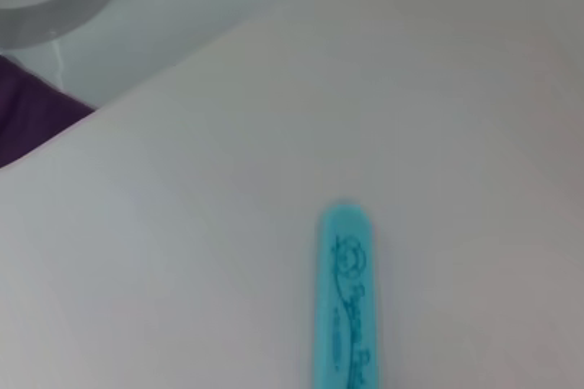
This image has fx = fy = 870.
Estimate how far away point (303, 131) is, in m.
0.26
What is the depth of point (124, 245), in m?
0.24
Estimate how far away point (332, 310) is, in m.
0.24
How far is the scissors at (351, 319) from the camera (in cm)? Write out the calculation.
True size ≈ 1.6 cm
Opposite edges: (315, 319), (375, 319)
Size in the image = 375 - 315 = 60 px
Depth = focal length * true size / size in the image = 870 * 1.6 / 60 = 23.2 cm
